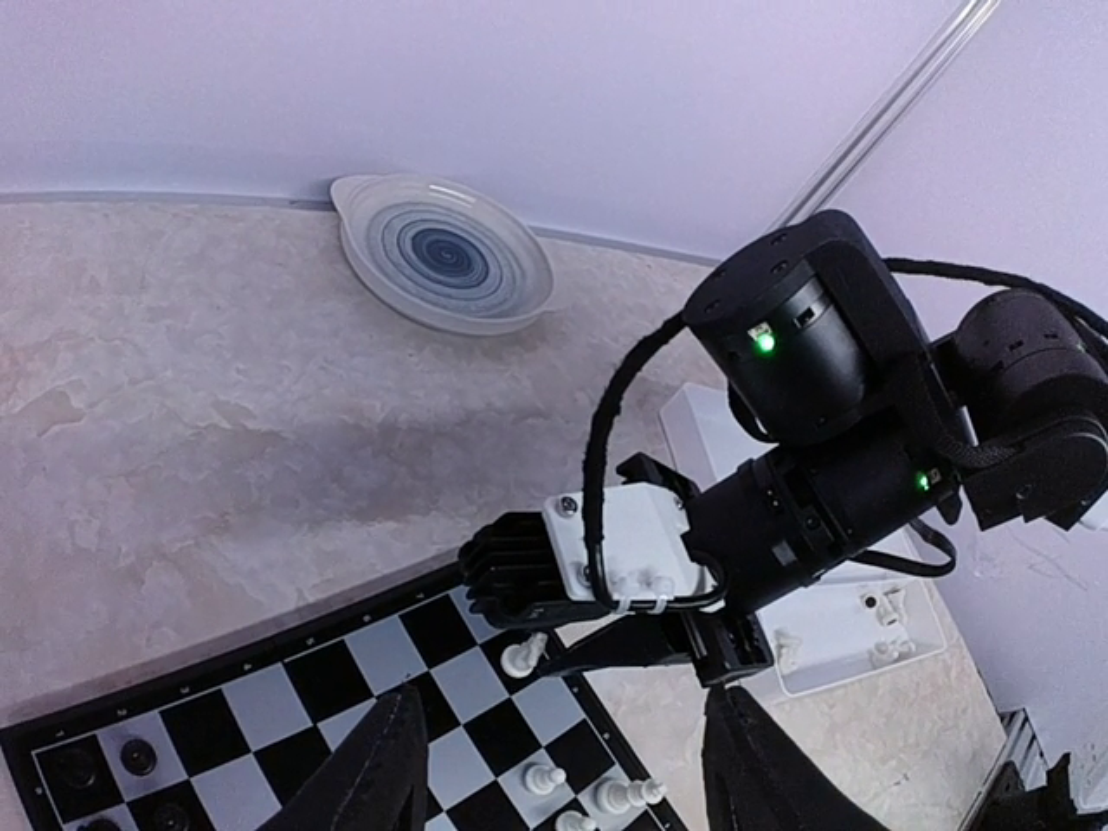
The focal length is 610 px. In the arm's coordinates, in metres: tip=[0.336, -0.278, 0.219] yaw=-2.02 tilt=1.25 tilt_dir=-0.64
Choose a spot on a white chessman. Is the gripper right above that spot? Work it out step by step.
White chessman: at (617, 797)
Going straight down, the gripper lands at: (339, 802)
Offset right in the image ≈ 0.136 m
Offset up in the image ≈ 0.013 m
Image right, in the arm's axes = (cos(yaw), sin(yaw)) = (cos(-2.02), sin(-2.02)) = (-0.434, -0.901)
Image up, in the arm's axes = (-sin(yaw), cos(yaw)) = (0.901, -0.434)
Move = offset right × image right + offset up × image up = 0.136 × (-0.434, -0.901) + 0.013 × (0.901, -0.434) = (-0.047, -0.128) m
Goal = tip + move = (0.336, -0.278) + (-0.047, -0.128) = (0.289, -0.406) m
Distance to move = √((-0.047)² + (-0.128)²) = 0.136 m
Lined up (within 0.02 m)? 0.136 ≥ 0.02, so no
